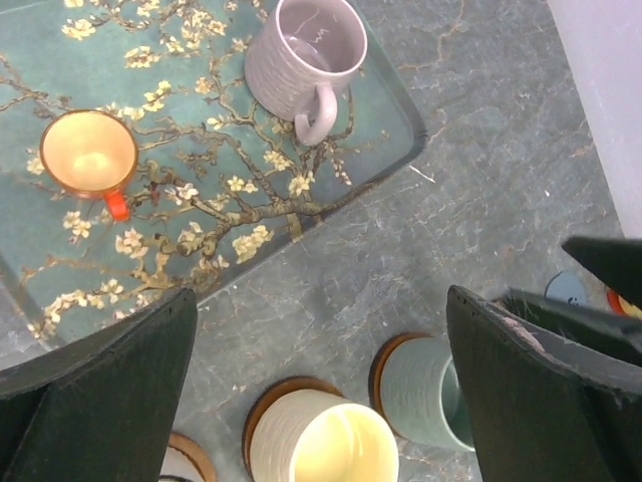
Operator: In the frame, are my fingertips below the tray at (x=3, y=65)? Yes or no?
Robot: Yes.
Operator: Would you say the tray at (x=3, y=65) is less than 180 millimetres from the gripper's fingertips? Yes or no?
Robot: No.
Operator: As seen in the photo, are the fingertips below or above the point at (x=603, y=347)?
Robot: Above.
